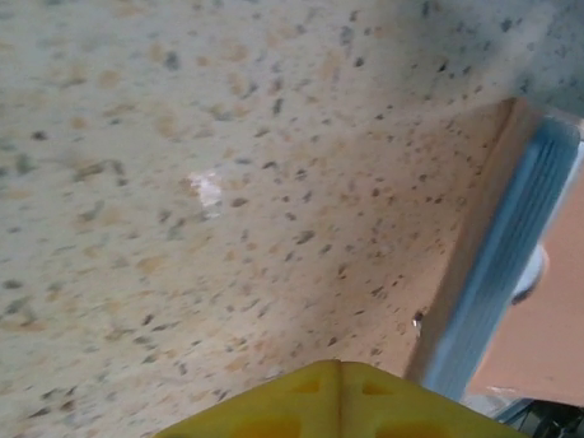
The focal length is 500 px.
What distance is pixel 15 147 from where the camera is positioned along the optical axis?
0.066m

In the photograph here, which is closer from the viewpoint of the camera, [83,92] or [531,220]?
[83,92]

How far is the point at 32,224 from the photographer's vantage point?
2.82 inches

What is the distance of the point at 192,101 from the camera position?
7.7cm

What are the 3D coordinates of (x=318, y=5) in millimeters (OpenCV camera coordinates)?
(5, -36, 82)

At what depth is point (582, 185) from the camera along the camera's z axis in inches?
5.58

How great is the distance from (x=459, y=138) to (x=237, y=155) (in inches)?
2.59

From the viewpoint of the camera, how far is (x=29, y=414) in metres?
0.087

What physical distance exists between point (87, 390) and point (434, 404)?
0.060 metres

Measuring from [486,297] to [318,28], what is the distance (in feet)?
0.279

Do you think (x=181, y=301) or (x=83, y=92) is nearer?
(x=83, y=92)

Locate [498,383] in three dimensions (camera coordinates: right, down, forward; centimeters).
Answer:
(7.5, 6.0, 17.5)

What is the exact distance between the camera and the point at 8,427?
0.280 feet

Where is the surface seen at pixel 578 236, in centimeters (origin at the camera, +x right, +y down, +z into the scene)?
(9.1, 0.6, 14.9)

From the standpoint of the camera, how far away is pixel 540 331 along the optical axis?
166 millimetres

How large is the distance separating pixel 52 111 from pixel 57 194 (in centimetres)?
1.2

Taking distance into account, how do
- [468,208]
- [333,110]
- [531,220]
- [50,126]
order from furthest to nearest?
[468,208] → [531,220] → [333,110] → [50,126]

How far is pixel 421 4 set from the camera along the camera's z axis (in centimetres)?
9.5

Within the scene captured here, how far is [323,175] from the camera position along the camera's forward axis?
0.101 meters

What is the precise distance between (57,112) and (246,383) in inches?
3.01

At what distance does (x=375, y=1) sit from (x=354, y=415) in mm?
70

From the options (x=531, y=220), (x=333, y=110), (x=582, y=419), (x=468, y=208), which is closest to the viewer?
(x=333, y=110)

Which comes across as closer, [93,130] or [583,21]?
[93,130]
